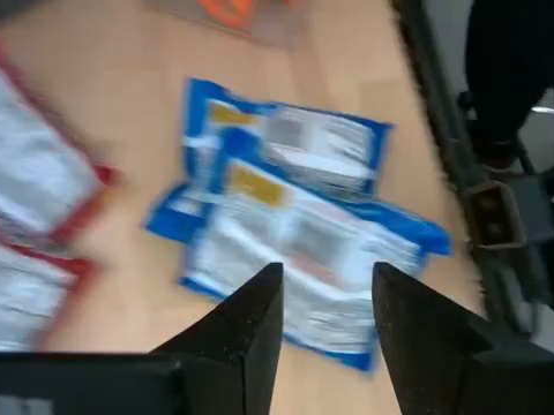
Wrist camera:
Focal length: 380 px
How far does pixel (57, 303) lie from the point of view of this shot, in centimeters?
Answer:
24.3
How far does pixel (137, 102) lie from the point of view of this shot, in centimeters?
Answer:
28.5
How far does pixel (147, 297) lie from the point of view of this shot, in centimeters?
Answer:
26.3
How far does pixel (478, 200) lie from the point of view of this shot, in centimeters?
Answer:
25.5
How far does pixel (85, 80) lie from the point of view of this shot, in centimeters?
Answer:
28.6
